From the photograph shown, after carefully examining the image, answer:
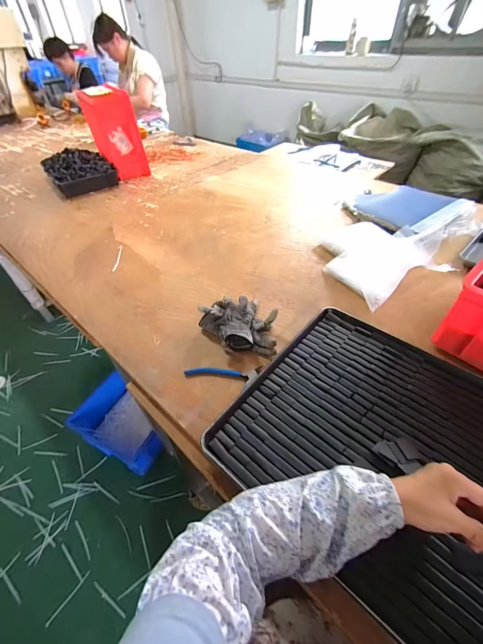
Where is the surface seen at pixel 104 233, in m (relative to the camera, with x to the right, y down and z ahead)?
(-0.452, -0.290, 0.943)

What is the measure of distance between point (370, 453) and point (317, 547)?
6.08 inches

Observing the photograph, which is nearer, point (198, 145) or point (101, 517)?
point (101, 517)

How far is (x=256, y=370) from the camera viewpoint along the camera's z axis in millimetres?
537

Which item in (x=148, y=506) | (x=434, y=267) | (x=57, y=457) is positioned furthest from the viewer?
(x=57, y=457)

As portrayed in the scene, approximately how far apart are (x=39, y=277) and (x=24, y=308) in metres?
1.094

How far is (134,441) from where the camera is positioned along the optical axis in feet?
3.651

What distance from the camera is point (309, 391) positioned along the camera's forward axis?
49.5 cm

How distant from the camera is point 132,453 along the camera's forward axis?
1074 millimetres

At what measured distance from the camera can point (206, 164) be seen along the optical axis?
1407 millimetres

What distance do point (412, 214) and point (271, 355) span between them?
28.08 inches

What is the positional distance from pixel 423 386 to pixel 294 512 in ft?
1.066

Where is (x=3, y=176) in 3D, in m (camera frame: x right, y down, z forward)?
(-1.124, -0.688, 1.353)

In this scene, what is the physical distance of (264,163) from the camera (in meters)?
1.435

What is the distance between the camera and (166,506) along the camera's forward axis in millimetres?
1029

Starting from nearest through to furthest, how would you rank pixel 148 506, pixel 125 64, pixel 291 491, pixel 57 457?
pixel 291 491, pixel 148 506, pixel 57 457, pixel 125 64

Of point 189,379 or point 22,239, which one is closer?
point 189,379

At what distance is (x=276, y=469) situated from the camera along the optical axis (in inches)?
16.13

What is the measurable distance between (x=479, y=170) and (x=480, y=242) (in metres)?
1.672

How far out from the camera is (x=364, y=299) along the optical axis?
64.8 centimetres

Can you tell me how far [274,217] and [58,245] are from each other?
705mm

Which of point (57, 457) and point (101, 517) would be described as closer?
point (101, 517)

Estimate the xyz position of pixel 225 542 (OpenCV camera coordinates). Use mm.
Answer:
(-17, 232, 302)
